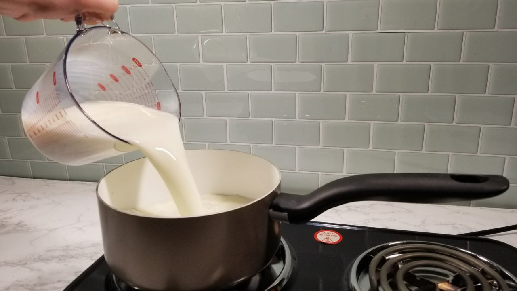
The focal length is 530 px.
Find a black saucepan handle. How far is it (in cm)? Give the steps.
Position in the image: (387, 191)
Opposite edges: (271, 204), (507, 179)
Span in the image = √((507 - 271)² + (204 - 179)²) = 237 px
Actual span ≈ 20.0 cm
Depth = focal length × actual span / span in the image = 530 × 20.0 / 237 = 44.7 cm
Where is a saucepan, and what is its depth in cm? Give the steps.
Position in the image: (236, 227)
Opposite edges: (103, 239), (503, 178)
Span in the image = √((503 - 103)² + (239 - 178)²) = 405 px
Actual span ≈ 33.6 cm
Depth = focal length × actual span / span in the image = 530 × 33.6 / 405 = 44.0 cm
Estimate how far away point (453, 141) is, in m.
0.67
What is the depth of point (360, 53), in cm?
65.4
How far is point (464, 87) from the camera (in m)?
0.64
